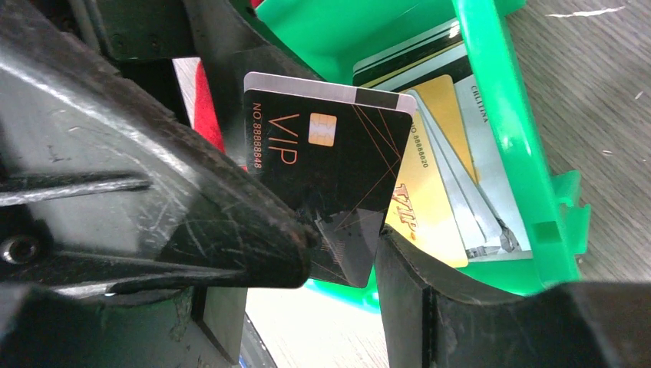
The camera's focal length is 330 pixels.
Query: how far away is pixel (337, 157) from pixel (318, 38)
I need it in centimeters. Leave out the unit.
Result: 10.2
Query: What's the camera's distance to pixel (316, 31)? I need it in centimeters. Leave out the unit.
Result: 17.1
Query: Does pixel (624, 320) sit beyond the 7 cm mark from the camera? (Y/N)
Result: N
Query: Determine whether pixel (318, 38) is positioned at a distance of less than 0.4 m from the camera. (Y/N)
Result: Y
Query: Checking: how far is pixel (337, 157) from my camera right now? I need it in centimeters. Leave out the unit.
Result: 10.4
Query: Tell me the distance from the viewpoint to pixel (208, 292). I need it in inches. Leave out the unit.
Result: 3.3
